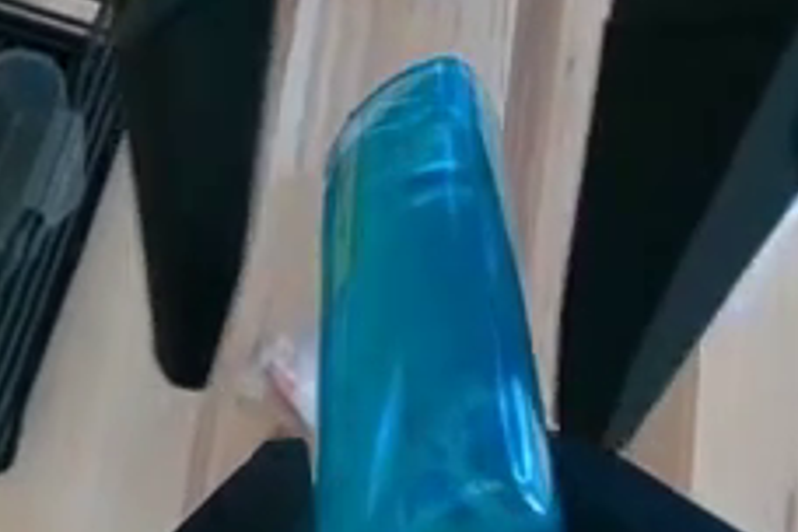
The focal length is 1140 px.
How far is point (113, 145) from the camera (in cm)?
40.8
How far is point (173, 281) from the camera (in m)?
0.110
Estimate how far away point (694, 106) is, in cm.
12.7
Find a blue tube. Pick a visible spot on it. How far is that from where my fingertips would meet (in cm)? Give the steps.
Where the fingertips would meet: at (441, 474), depth ≈ 10.9 cm
Blue tube: at (435, 491), depth ≈ 8.7 cm
Forward = object depth - fingertip depth = 8.7 - 10.9 = -2.2 cm
Right of the fingertips ≈ -0.3 cm
Down from the fingertips ≈ -0.2 cm
Distance = √(forward² + right² + down²) = √((-2.2)² + (-0.3)² + (-0.2)²) = 2.2 cm
